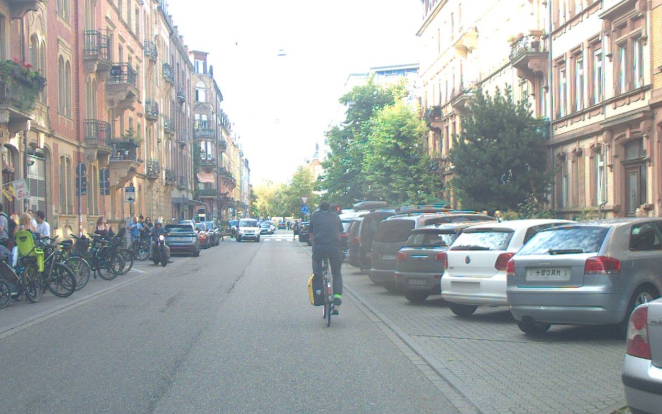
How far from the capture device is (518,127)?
3549cm

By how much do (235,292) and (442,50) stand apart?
149 ft

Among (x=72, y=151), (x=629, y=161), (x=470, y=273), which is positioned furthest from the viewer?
(x=72, y=151)

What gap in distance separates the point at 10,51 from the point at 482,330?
18.9 m

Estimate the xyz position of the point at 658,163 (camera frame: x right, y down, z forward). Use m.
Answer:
(10.24, -1.30, 27.13)

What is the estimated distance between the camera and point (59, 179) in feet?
101

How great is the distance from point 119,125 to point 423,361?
35461 mm

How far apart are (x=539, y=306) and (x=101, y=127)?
1200 inches

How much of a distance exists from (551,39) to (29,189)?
918 inches

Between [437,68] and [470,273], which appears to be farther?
[437,68]

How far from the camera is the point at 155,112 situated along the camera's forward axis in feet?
180

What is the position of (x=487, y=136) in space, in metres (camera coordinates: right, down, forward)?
(6.62, -2.84, 36.25)

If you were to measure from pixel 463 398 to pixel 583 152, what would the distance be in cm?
2829

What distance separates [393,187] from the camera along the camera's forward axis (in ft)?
186

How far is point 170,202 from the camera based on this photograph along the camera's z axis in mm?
63752

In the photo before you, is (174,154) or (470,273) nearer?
(470,273)

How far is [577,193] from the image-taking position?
3460cm

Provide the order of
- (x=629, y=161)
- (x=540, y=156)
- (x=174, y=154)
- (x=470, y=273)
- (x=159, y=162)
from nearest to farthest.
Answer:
(x=470, y=273), (x=629, y=161), (x=540, y=156), (x=159, y=162), (x=174, y=154)

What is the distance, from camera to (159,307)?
15070mm

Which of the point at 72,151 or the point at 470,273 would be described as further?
the point at 72,151

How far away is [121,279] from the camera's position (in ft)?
73.5

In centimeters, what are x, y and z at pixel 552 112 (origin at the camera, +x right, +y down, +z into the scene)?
(951, -387, 3705)

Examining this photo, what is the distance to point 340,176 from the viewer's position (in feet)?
220
